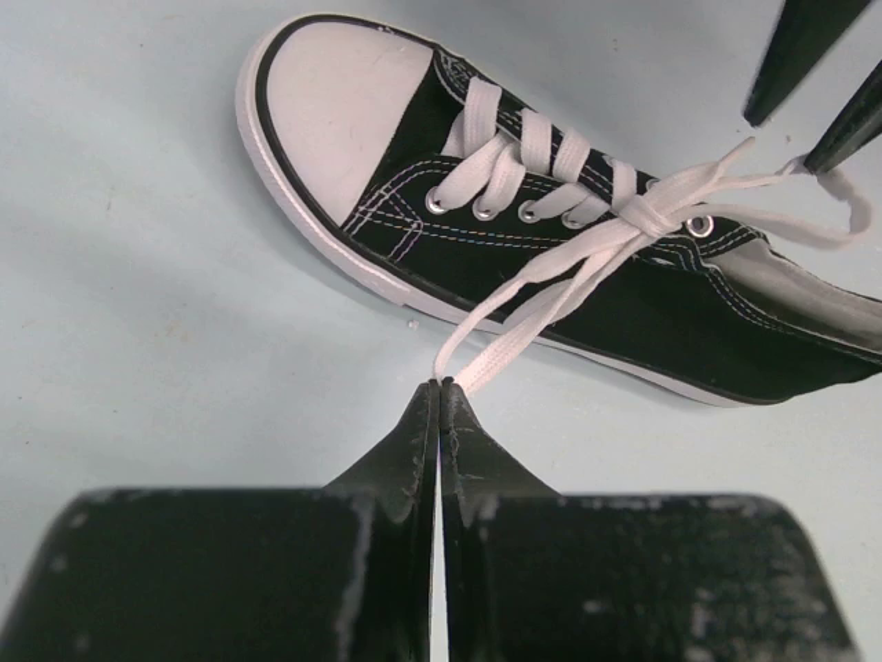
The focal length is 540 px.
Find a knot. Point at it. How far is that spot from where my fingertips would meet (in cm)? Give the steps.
Where the fingertips would meet: at (438, 399), depth ≈ 14.9 cm
Knot: at (638, 213), depth ≈ 16.3 cm
Ahead = object depth - fingertip depth = 16.3 - 14.9 = 1.4 cm
Right of the fingertips ≈ 6.0 cm
Down from the fingertips ≈ -5.5 cm
Straight-line distance = √(ahead² + right² + down²) = √(1.4² + 6.0² + (-5.5)²) = 8.3 cm
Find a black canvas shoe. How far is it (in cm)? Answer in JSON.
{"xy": [415, 171], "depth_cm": 18.0}
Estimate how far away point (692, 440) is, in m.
0.249
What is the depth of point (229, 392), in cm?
20.8
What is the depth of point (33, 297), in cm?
19.4
